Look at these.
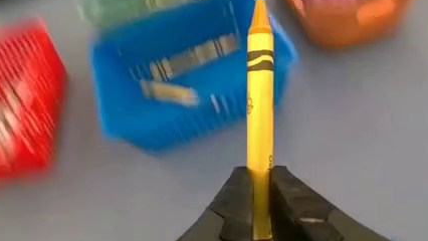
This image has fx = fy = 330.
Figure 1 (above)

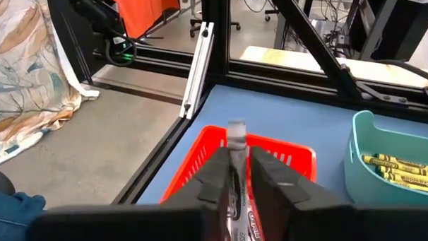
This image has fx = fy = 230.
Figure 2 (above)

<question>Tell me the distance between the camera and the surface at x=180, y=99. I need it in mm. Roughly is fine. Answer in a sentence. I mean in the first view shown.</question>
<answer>The surface at x=180, y=99 has a depth from the camera of 300 millimetres.</answer>
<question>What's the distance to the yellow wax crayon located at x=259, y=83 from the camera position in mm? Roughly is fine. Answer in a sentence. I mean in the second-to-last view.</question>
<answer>The yellow wax crayon located at x=259, y=83 lies at roughly 102 millimetres from the camera.</answer>
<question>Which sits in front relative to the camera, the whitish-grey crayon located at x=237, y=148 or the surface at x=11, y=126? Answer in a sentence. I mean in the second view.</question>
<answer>Of the whitish-grey crayon located at x=237, y=148 and the surface at x=11, y=126, the one in front from the camera's view is the whitish-grey crayon located at x=237, y=148.</answer>
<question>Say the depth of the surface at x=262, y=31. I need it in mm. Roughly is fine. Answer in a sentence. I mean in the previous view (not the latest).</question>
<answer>The photo places the surface at x=262, y=31 at a depth of 105 millimetres.</answer>
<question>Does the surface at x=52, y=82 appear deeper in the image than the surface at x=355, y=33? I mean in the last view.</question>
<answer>No</answer>
